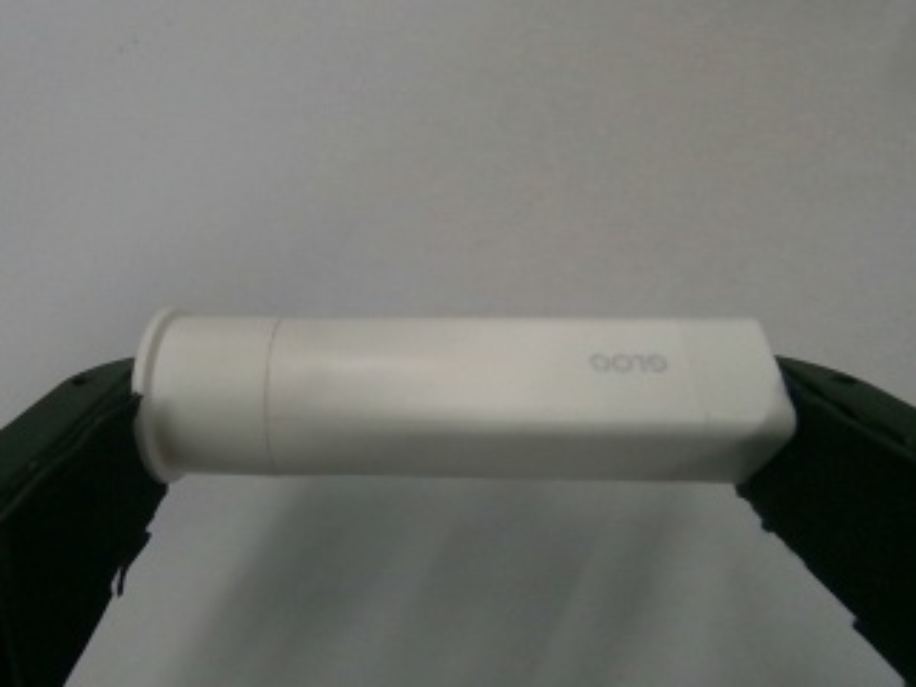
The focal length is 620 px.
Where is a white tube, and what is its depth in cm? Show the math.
Location: (548, 399)
Edge pixels: (144, 396), (785, 396)
Size in the image = 785 - 144 = 641 px
Real size ≈ 7.9 cm
Depth = focal length * real size / size in the image = 620 * 7.9 / 641 = 7.6 cm
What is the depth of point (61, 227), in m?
0.179
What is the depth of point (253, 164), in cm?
18.5
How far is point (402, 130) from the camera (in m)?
0.187
